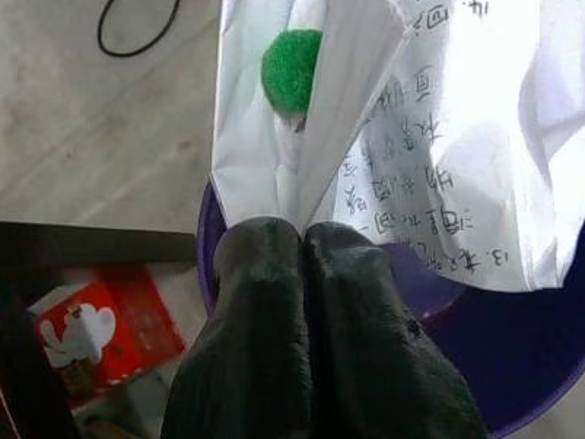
| sensor-to-pixel (407, 333) distance | 70mm. |
| distance camera to pixel (480, 199) | 103mm. |
| camera-to-pixel (380, 148) distance | 120mm. |
| point-to-point distance pixel (139, 222)–pixel (458, 86) | 689mm. |
